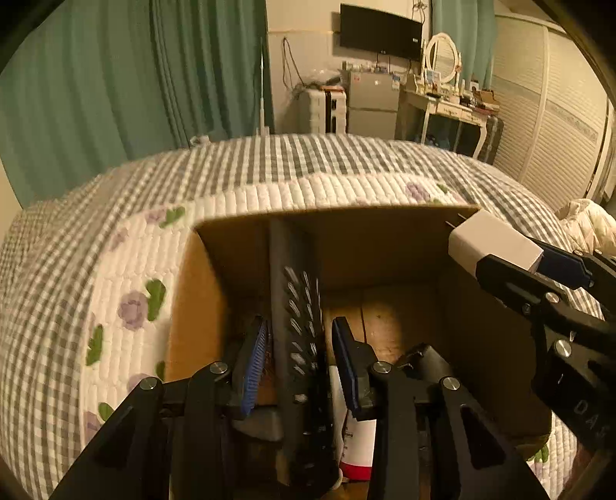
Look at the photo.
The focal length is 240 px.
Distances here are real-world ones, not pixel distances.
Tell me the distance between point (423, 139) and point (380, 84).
roughly 1.9 feet

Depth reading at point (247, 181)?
roughly 1.1 feet

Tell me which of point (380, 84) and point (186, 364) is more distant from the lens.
point (380, 84)

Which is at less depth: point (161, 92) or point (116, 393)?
point (116, 393)

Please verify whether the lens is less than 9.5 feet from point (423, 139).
yes

